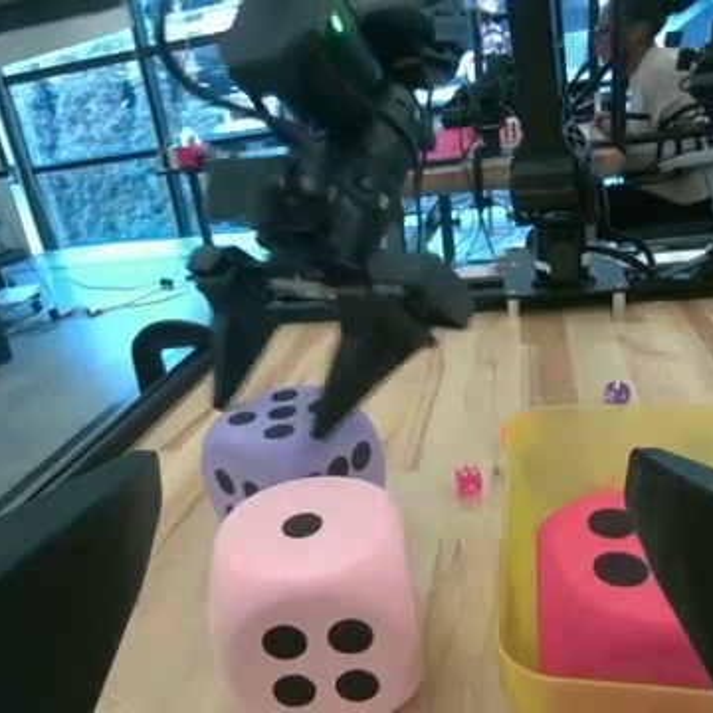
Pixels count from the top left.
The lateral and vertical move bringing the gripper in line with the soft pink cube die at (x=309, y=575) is two centimetres left and eleven centimetres down.
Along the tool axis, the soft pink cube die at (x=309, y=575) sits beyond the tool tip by eleven centimetres.
